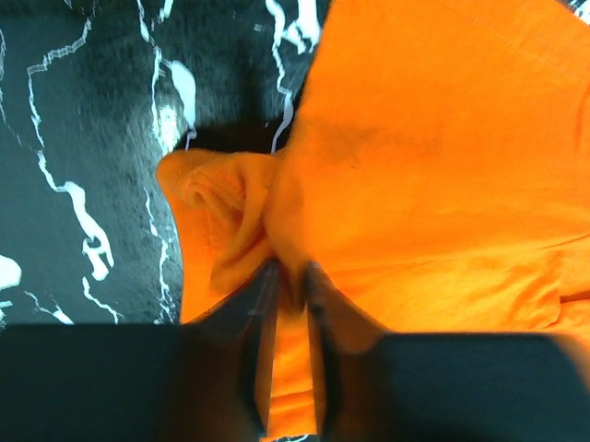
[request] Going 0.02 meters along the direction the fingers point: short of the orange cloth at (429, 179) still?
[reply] yes
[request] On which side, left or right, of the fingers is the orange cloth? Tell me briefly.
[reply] right
